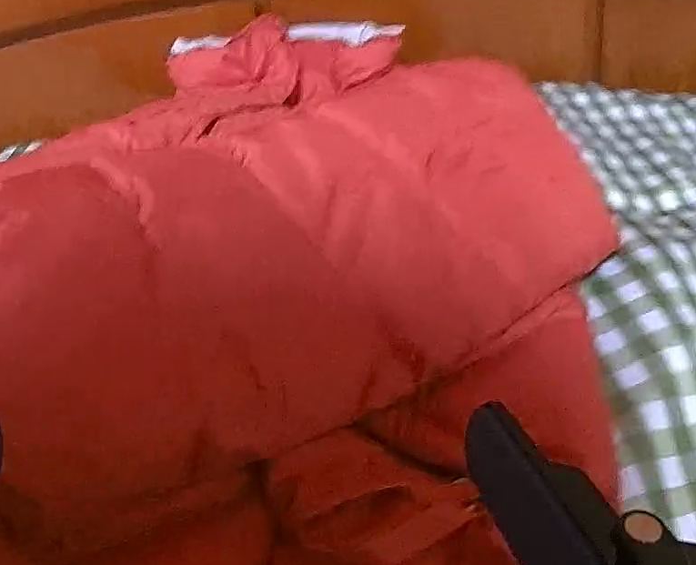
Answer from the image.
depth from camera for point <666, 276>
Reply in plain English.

Looks like 389 mm.

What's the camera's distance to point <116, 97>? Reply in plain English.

Roughly 606 mm from the viewpoint.

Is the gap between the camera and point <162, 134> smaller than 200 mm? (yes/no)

No.

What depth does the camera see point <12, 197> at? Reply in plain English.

It's roughly 182 mm from the lens.

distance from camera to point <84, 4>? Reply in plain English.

526 mm.

